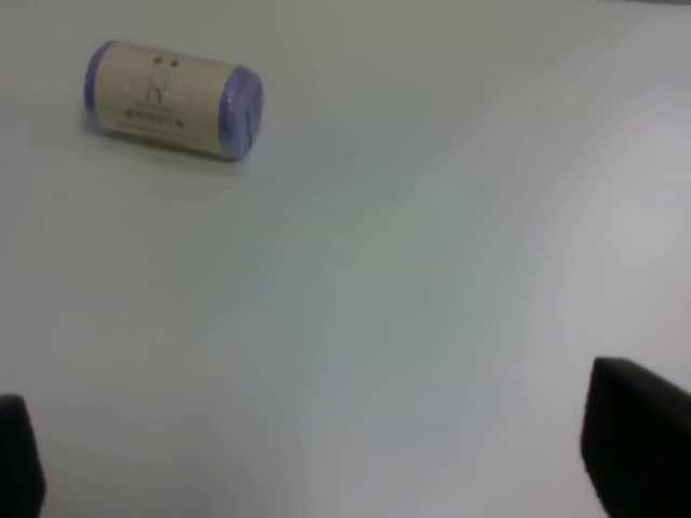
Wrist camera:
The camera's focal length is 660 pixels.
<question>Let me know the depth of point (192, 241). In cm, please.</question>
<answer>44.9 centimeters.</answer>
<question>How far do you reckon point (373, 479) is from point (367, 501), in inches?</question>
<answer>About 0.5 inches apart.</answer>
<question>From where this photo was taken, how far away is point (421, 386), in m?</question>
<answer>I'd estimate 0.394 meters.</answer>
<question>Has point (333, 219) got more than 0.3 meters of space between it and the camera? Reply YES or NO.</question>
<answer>YES</answer>
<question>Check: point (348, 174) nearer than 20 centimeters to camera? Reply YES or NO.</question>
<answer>NO</answer>
